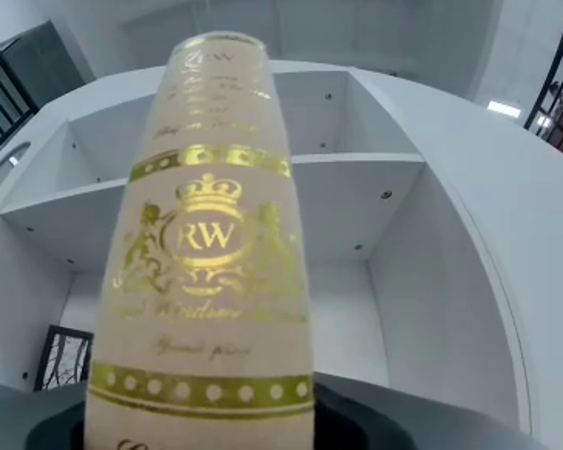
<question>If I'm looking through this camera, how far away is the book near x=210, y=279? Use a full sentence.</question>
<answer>Seen from the camera, the book near x=210, y=279 lies at a depth of 4.9 cm.</answer>
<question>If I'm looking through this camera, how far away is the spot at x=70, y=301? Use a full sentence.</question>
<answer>Seen from the camera, the spot at x=70, y=301 lies at a depth of 37.2 cm.</answer>
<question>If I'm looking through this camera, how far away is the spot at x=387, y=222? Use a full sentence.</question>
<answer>Seen from the camera, the spot at x=387, y=222 lies at a depth of 37.2 cm.</answer>
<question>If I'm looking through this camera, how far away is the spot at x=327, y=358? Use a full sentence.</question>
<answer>Seen from the camera, the spot at x=327, y=358 lies at a depth of 35.7 cm.</answer>
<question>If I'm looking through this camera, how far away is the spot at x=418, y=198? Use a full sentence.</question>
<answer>Seen from the camera, the spot at x=418, y=198 lies at a depth of 30.0 cm.</answer>
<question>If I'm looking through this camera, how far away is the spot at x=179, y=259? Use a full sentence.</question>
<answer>Seen from the camera, the spot at x=179, y=259 lies at a depth of 4.9 cm.</answer>
